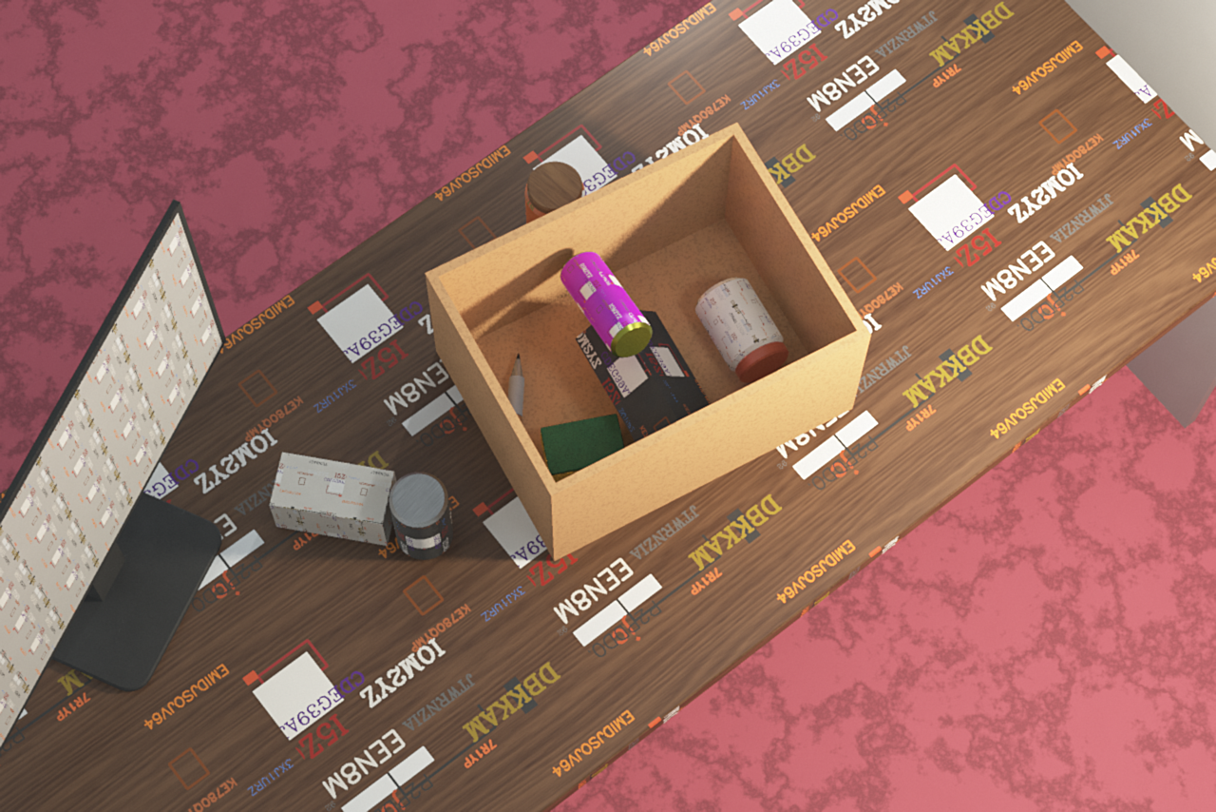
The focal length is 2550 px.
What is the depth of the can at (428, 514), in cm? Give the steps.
True size ≈ 6.3 cm
Edge pixels: (393, 520), (450, 511)
Size in the image = sqrt((450 - 393)^2 + (520 - 511)^2) = 58 px
Distance = focal length * true size / size in the image = 2550 * 6.3 / 58 = 277.0 cm
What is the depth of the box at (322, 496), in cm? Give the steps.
True size ≈ 13.4 cm
Edge pixels: (274, 488), (389, 508)
Size in the image = sqrt((389 - 274)^2 + (508 - 488)^2) = 117 px
Distance = focal length * true size / size in the image = 2550 * 13.4 / 117 = 292.1 cm
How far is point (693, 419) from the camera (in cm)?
278.4
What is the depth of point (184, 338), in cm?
279.6
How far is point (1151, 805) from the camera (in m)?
3.50
